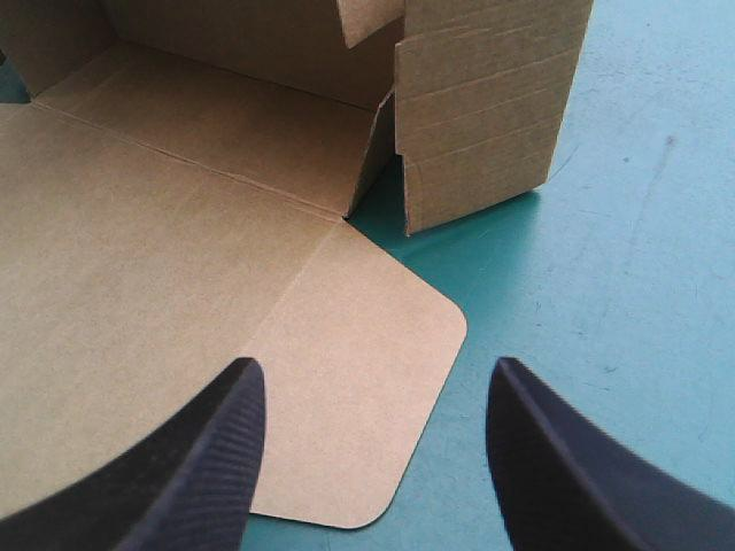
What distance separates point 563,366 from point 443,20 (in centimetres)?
17.3

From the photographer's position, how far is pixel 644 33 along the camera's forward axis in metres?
0.463

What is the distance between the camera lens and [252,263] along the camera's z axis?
32.8 centimetres

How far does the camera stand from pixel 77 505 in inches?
2.69

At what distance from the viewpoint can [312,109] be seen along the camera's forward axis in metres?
0.418

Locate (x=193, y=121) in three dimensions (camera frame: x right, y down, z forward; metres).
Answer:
(-0.125, -0.093, 0.413)

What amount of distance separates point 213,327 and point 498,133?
18.4 centimetres

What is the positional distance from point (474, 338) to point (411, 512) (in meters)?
0.091

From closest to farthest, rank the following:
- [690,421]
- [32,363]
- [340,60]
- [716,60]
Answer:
[690,421] < [32,363] < [340,60] < [716,60]

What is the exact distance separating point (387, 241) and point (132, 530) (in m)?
0.279

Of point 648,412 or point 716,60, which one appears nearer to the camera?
point 648,412

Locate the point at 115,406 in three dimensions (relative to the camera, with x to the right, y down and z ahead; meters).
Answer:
(-0.121, 0.076, 0.276)

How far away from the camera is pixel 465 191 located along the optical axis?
12.81 inches

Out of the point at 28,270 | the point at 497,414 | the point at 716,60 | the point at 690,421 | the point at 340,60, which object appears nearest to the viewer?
the point at 497,414

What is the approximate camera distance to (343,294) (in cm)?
31.4

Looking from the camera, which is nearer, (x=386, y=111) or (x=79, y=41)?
(x=386, y=111)

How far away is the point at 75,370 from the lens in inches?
11.39

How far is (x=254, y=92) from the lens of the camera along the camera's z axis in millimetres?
433

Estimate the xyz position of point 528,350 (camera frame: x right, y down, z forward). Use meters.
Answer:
(0.083, 0.052, 0.289)

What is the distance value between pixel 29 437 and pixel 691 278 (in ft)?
1.138

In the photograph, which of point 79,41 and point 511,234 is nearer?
point 511,234

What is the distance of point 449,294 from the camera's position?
312mm

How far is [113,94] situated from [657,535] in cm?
46.0
